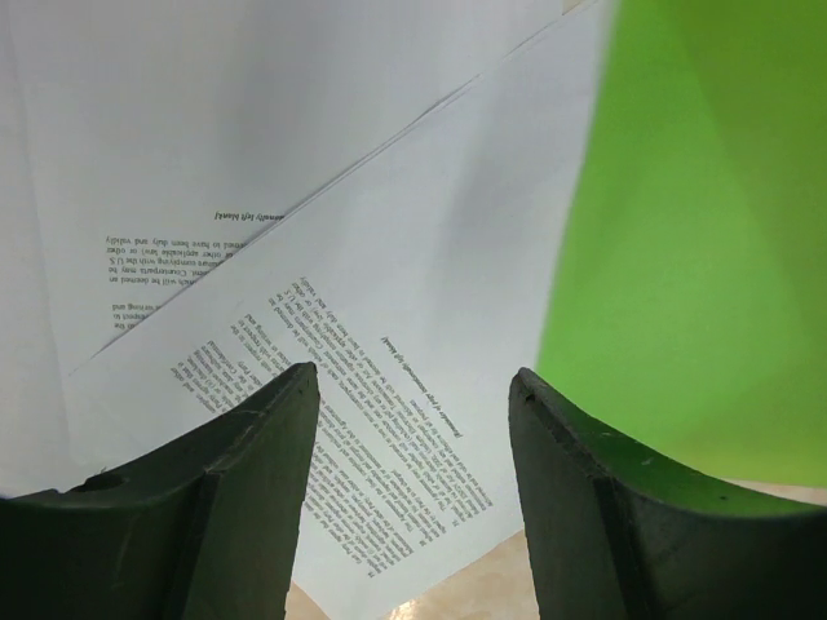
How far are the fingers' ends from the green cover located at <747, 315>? 21.5 centimetres
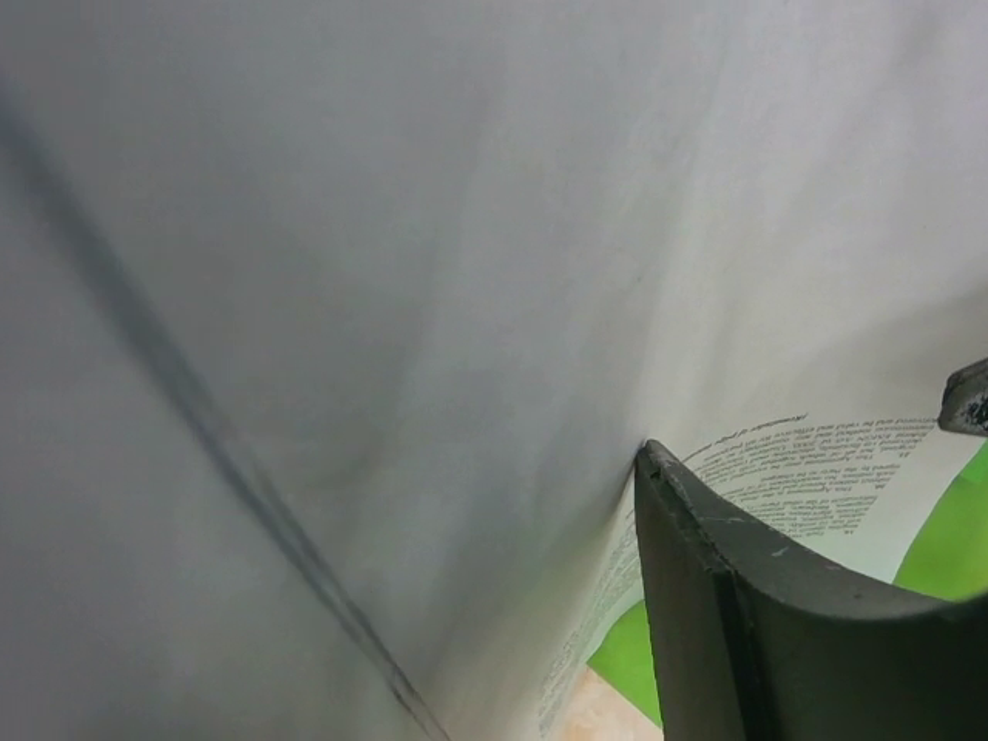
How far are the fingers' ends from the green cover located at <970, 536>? 26.5 centimetres
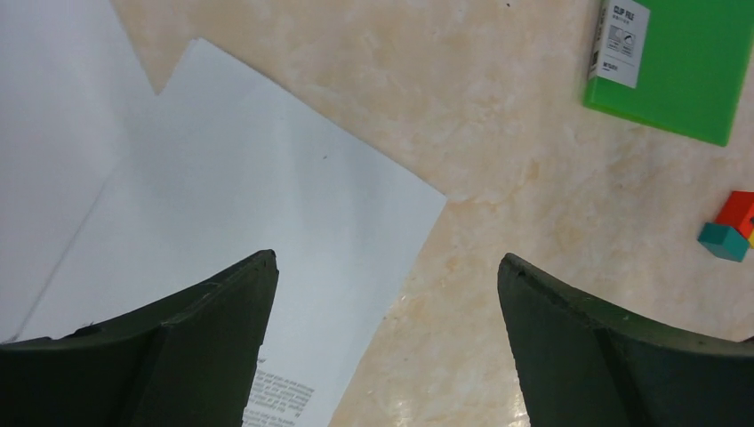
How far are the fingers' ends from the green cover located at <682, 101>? 41.3 centimetres
